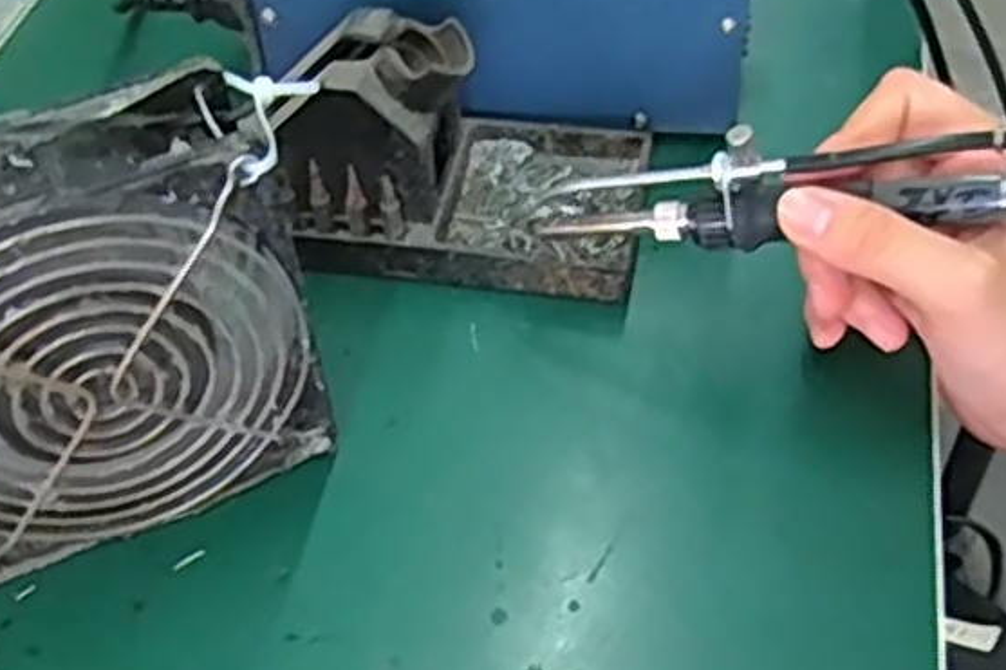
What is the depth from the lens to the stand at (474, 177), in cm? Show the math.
Opposite edges: (281, 123), (647, 166)
Actual size across the view: about 12.7 cm
Size in pixels = sqrt((647 - 281)^2 + (166 - 123)^2) = 369 px
Focal length: about 1160 px
Distance = focal length * actual size / size in pixels = 1160 * 12.7 / 369 = 39.9 cm
